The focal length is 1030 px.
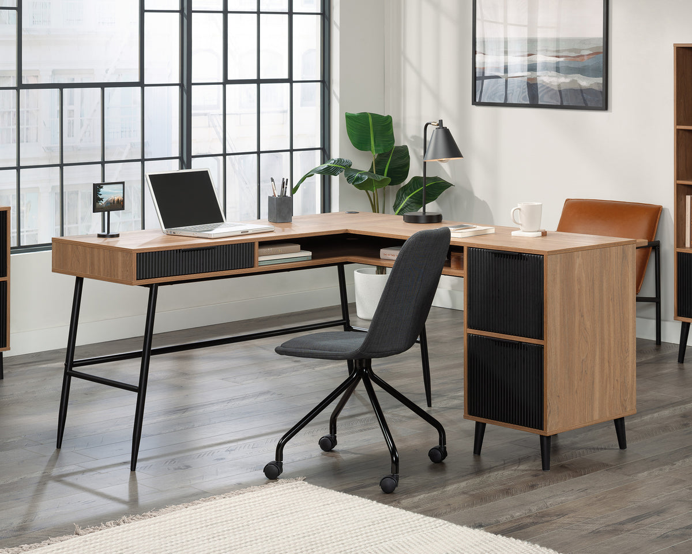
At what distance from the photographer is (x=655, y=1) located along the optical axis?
20.0 feet

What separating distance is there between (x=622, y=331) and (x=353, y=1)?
4252 mm

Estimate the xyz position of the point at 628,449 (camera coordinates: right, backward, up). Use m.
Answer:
(1.15, -4.21, -0.70)

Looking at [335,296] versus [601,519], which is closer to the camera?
[601,519]

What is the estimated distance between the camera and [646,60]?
618 cm

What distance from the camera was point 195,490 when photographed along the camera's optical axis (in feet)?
12.3

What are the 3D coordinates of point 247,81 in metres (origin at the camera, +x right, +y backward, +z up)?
(-0.69, -7.16, 1.36)

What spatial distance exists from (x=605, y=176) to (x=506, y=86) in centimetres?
100

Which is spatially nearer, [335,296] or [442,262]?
[442,262]

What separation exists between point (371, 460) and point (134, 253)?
123 cm

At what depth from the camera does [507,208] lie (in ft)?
23.3

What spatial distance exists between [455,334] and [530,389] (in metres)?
2.68

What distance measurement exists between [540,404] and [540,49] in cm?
354

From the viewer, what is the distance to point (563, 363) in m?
3.86

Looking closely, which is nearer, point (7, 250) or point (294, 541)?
point (294, 541)

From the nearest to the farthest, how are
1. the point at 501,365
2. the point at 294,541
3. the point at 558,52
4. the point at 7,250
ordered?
the point at 294,541, the point at 501,365, the point at 7,250, the point at 558,52

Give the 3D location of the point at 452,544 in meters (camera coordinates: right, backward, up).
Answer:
(0.33, -3.20, -0.83)

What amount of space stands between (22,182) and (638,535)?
4211 millimetres

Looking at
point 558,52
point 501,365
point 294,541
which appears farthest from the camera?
point 558,52

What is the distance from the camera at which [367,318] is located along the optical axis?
23.0ft

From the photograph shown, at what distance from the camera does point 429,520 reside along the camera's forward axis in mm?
3410

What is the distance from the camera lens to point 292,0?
24.1 feet

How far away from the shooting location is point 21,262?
6.03 metres
